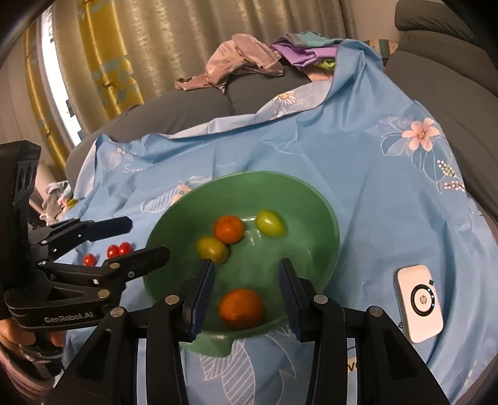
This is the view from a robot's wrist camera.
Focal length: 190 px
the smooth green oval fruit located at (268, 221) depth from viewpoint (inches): 10
